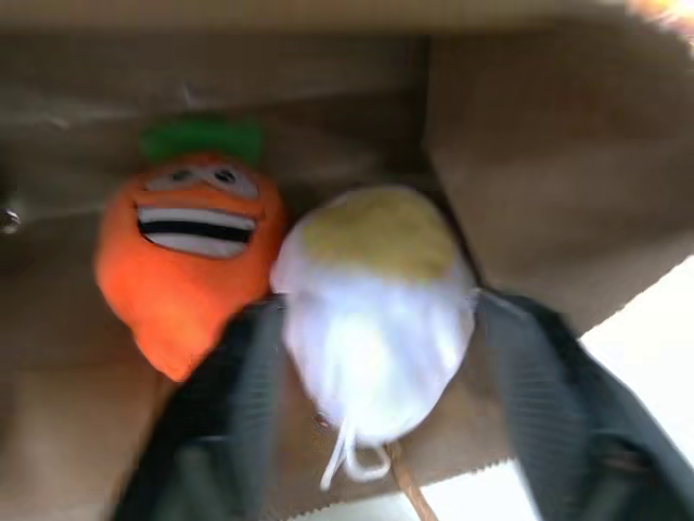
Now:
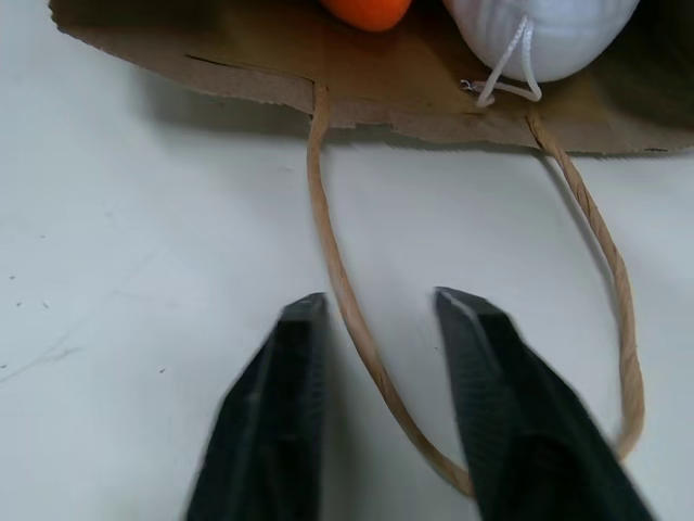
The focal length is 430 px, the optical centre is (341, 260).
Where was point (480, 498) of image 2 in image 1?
on the gripper
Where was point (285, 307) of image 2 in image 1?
out of view
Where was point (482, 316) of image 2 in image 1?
on the gripper
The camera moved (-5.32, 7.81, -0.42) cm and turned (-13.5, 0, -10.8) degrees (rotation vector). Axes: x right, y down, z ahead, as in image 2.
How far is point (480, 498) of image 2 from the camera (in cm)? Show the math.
Same point in image 1: it moves with the camera, so can't triangulate
Depth: about 7.3 cm
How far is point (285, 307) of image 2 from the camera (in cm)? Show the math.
Same point in image 1: out of view, so can't triangulate
Depth: about 8.2 cm
